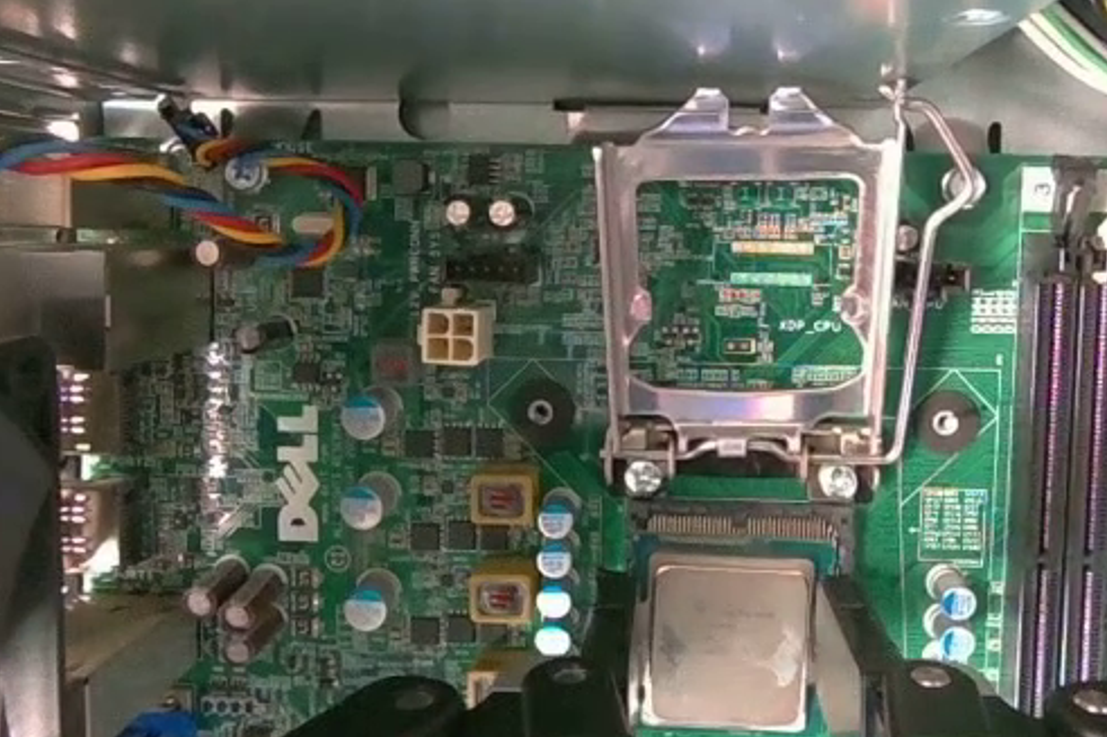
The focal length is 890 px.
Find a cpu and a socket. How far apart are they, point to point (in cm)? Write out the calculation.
Cpu: pixel (722, 645), depth ≈ 16.1 cm
Socket: pixel (738, 528), depth ≈ 16.3 cm
Gap across the image ≈ 2.1 cm
Depth gap = 16.3 - 16.1 = 0.2 cm
Straight-line distance = √(gap across the image² + depth gap²) = √(2.1² + 0.2²) = 2.1 cm
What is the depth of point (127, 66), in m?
0.138
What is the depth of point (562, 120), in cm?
17.1
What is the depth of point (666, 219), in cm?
16.4
